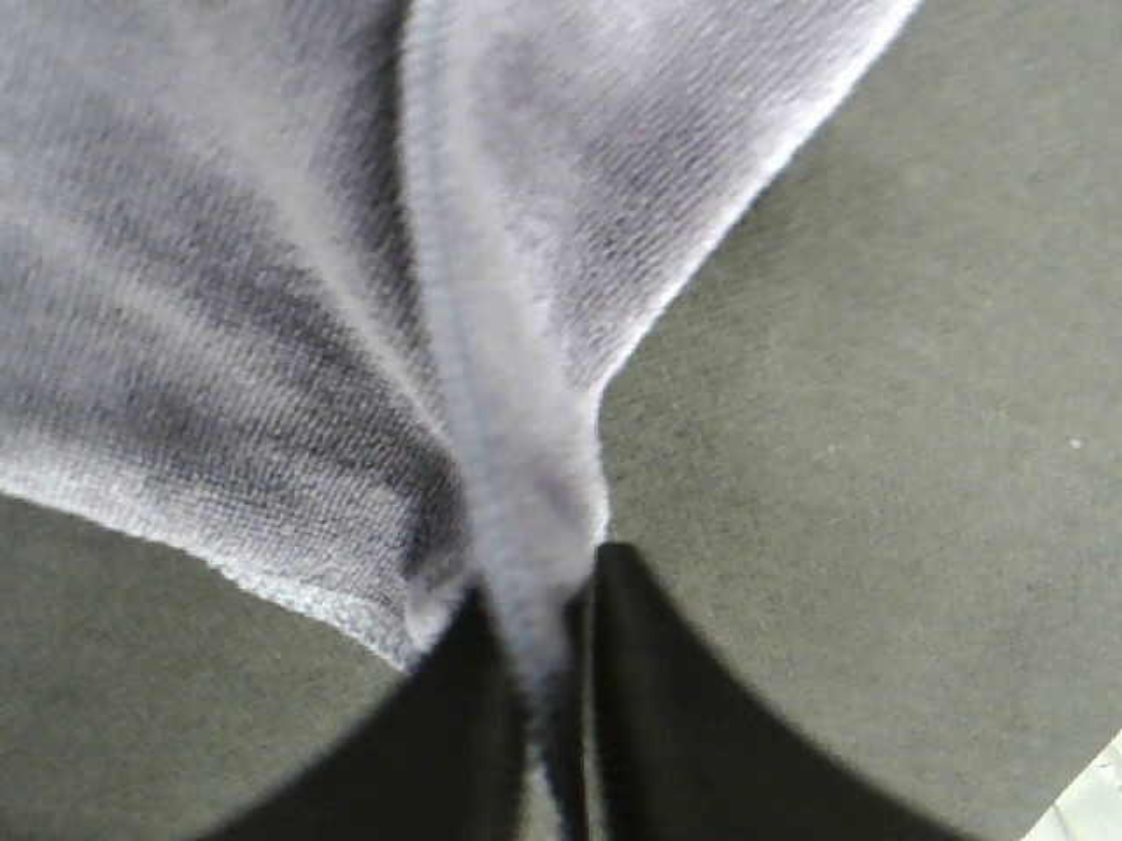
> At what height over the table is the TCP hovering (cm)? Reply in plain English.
The drop is 3.5 cm.
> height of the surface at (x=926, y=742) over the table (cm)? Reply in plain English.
It's 0.0 cm up.
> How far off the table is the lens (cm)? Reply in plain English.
The camera is at 12.3 cm.
